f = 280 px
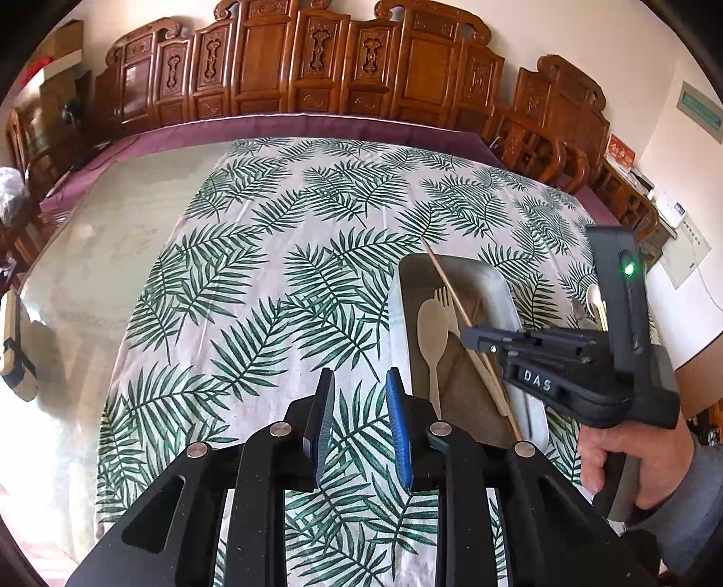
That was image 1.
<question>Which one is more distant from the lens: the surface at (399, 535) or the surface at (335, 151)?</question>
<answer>surface at (335, 151)</answer>
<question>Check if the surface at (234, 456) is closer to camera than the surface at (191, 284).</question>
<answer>Yes.</answer>
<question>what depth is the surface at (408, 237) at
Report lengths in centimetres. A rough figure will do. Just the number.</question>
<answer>36</answer>
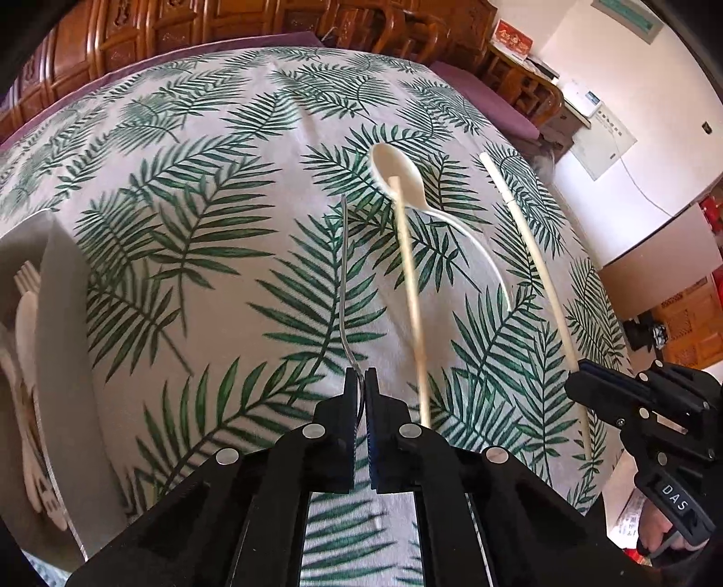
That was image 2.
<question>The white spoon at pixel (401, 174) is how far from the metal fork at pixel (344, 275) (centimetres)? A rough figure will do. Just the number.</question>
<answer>10</answer>
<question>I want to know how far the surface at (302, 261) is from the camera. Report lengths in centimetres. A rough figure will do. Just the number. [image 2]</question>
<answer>17</answer>
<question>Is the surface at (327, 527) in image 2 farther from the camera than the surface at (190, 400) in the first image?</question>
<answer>No.</answer>
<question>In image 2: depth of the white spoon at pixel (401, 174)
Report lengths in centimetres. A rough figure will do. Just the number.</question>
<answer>20</answer>
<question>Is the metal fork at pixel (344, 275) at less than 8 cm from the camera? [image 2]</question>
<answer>No.</answer>
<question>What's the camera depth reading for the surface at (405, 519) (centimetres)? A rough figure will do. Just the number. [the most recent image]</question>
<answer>13</answer>
